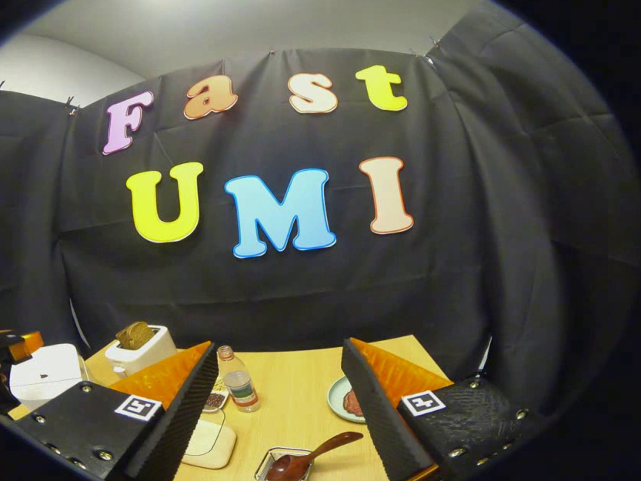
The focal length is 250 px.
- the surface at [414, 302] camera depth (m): 0.786
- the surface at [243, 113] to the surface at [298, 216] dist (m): 0.461
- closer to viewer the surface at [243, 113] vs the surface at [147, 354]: surface at [147, 354]
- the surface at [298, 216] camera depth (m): 0.751
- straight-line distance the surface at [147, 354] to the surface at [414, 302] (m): 0.807
